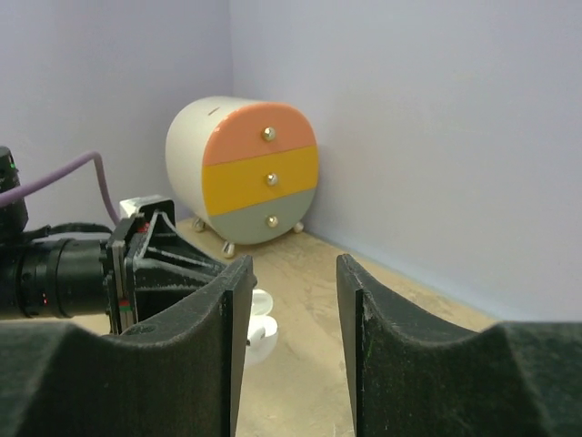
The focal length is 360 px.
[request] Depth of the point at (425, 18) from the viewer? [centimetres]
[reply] The depth is 46.2 cm.
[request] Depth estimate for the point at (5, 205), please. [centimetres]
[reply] Looks like 21.7 cm.
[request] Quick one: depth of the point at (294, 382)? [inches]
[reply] About 15.8 in.
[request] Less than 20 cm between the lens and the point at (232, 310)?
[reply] yes
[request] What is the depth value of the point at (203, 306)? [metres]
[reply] Looks like 0.090 m.
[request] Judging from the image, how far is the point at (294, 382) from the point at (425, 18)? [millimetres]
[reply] It's about 483 mm.
